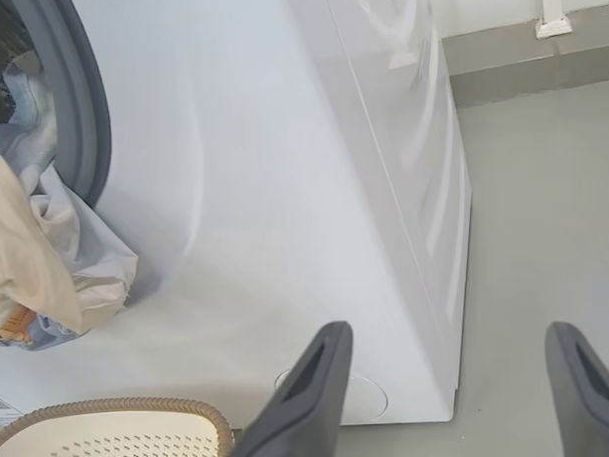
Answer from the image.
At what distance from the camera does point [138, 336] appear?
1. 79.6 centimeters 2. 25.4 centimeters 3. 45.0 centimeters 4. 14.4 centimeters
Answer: 3
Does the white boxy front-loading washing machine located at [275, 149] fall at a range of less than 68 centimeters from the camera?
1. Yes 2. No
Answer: 1
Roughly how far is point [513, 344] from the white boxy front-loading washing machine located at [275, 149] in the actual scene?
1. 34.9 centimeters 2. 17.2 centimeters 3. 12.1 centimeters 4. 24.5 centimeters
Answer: 1
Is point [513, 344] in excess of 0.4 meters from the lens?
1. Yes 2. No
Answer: 1
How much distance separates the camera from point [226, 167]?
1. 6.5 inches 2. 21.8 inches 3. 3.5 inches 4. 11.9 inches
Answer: 4
